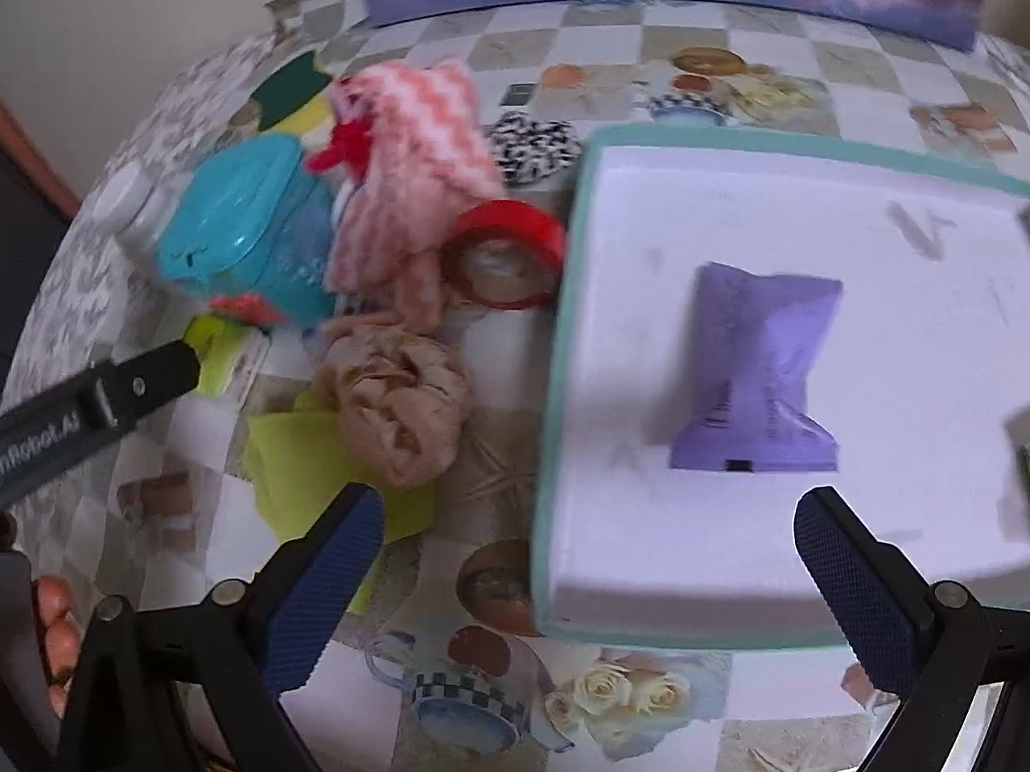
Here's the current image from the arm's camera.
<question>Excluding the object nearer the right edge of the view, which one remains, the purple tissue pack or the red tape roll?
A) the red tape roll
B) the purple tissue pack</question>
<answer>A)</answer>
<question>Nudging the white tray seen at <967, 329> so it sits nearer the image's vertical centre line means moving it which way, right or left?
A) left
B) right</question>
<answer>A)</answer>
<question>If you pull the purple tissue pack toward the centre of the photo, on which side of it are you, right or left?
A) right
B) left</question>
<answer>B)</answer>
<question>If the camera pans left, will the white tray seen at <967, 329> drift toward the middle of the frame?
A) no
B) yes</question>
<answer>A)</answer>
